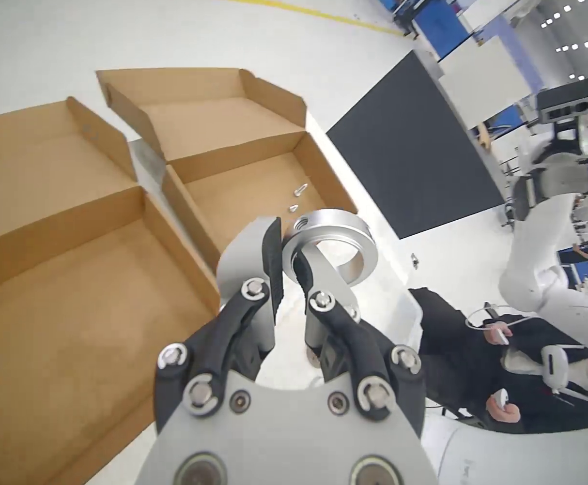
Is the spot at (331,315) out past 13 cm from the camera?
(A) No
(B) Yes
A
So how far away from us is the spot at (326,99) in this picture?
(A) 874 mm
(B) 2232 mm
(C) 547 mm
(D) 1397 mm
B
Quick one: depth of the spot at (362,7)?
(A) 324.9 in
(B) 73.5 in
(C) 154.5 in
C
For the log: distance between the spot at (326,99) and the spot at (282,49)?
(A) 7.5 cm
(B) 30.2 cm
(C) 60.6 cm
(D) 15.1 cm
C
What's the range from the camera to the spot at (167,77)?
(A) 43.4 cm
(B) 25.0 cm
A
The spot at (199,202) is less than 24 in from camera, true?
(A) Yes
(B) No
A
